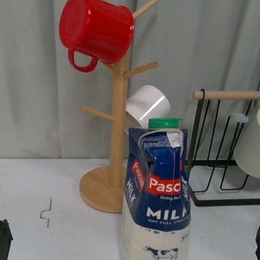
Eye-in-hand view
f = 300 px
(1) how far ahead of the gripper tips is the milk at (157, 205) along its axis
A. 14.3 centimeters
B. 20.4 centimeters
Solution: A
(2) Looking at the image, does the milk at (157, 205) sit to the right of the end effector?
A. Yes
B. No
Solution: A
